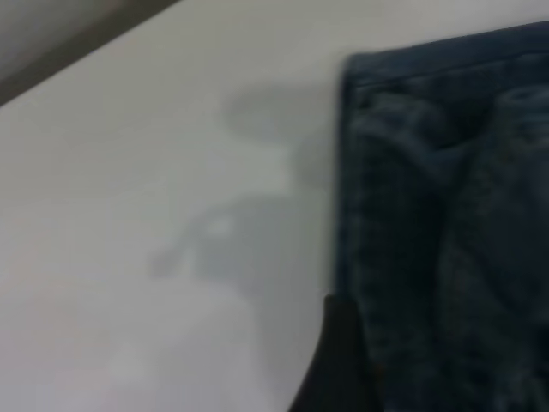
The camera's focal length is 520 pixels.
Question: Give me the range from the camera to pixel 364,372. Report lengths in inches. A rough figure will do.
Answer: 4 inches.

Question: Estimate the distance between the camera and pixel 354,333. Report lengths in inches. A rough figure will do.
Answer: 4 inches.

